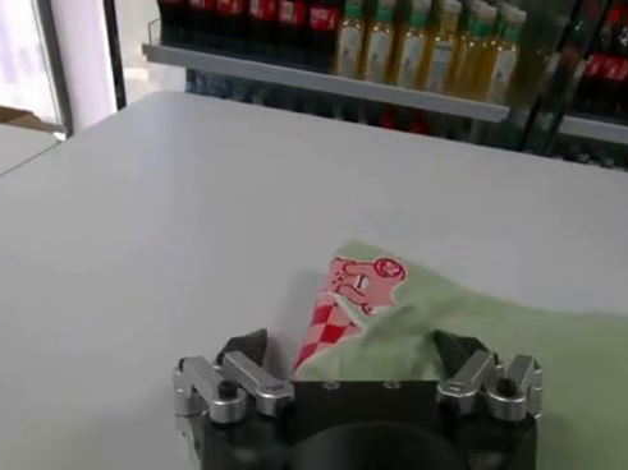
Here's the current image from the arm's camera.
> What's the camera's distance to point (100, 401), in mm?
199mm.
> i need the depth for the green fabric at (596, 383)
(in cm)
23.6cm.
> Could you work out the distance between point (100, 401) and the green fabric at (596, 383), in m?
0.268m.
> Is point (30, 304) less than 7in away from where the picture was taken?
No.
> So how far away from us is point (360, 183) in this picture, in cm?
41.0cm.
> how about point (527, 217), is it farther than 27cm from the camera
Yes.
